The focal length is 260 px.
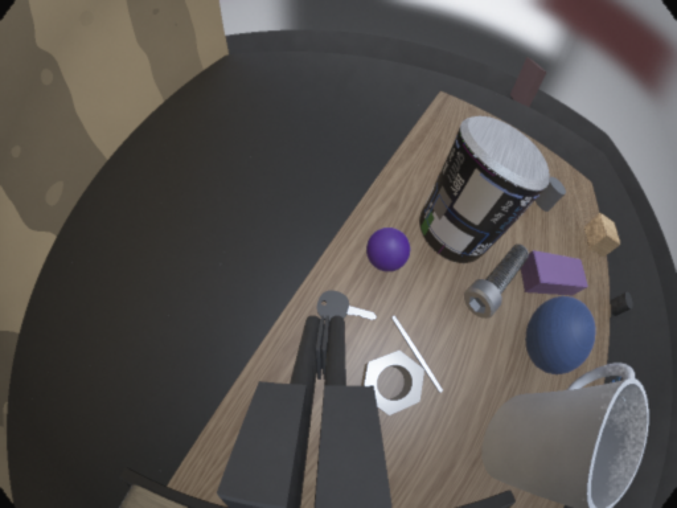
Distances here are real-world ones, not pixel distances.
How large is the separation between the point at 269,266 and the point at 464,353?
0.176 metres

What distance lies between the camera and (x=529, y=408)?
0.120 meters

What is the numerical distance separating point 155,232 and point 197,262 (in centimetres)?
7.3

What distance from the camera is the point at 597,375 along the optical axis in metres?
0.113

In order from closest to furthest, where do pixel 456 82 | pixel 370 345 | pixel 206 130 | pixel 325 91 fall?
pixel 370 345, pixel 206 130, pixel 325 91, pixel 456 82

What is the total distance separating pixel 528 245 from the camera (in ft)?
0.751

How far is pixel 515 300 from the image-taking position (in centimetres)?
19.8

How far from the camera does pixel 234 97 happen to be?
13.70 inches

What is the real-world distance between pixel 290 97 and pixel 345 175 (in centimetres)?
20.0

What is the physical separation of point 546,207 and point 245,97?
0.477 m

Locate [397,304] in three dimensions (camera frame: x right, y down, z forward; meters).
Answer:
(0.046, 0.040, 0.195)

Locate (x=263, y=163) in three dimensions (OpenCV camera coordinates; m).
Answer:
(-0.084, -0.102, 0.267)

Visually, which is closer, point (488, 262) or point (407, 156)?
point (488, 262)

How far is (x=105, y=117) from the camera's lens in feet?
0.802

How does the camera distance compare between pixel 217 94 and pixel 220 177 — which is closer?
pixel 220 177

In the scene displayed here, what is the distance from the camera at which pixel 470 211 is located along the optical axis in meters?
0.157

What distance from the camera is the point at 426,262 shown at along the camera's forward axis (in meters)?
0.214
